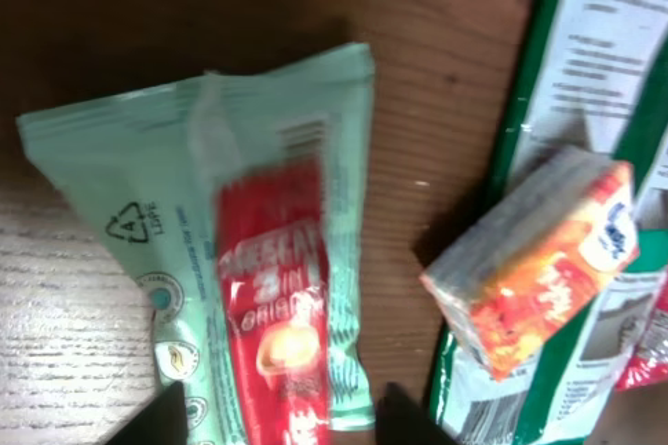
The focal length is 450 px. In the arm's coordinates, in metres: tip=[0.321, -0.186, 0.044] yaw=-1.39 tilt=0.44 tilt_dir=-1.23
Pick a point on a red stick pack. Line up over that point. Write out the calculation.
Red stick pack: at (270, 243)
Going straight down, the gripper lands at: (235, 346)
Error right in the picture: about 0.010 m
Error up in the picture: about 0.027 m
Picture right, in the arm's axes = (cos(yaw), sin(yaw)) = (cos(-1.39), sin(-1.39)) = (0.180, -0.984)
Picture up, in the arm's axes = (-sin(yaw), cos(yaw)) = (0.984, 0.180)
Move = error right * picture right + error up * picture up = 0.010 * (0.180, -0.984) + 0.027 * (0.984, 0.180) = (0.028, -0.005) m
Goal = tip + move = (0.321, -0.186) + (0.028, -0.005) = (0.349, -0.191) m
Distance to move = sqrt(0.028^2 + (-0.005)^2) = 0.028 m
Already lined up (within 0.02 m)? 0.028 >= 0.02, so no
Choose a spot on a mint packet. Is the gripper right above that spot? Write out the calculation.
Mint packet: at (105, 143)
Going straight down, the gripper lands at: (235, 346)
Error right in the picture: about -0.024 m
Error up in the picture: about 0.051 m
Picture right, in the arm's axes = (cos(yaw), sin(yaw)) = (cos(-1.39), sin(-1.39)) = (0.180, -0.984)
Picture up, in the arm's axes = (-sin(yaw), cos(yaw)) = (0.984, 0.180)
Move = error right * picture right + error up * picture up = -0.024 * (0.180, -0.984) + 0.051 * (0.984, 0.180) = (0.046, 0.033) m
Goal = tip + move = (0.321, -0.186) + (0.046, 0.033) = (0.367, -0.153) m
Distance to move = sqrt(0.046^2 + 0.033^2) = 0.057 m
Lined up (within 0.02 m)? 0.057 >= 0.02, so no
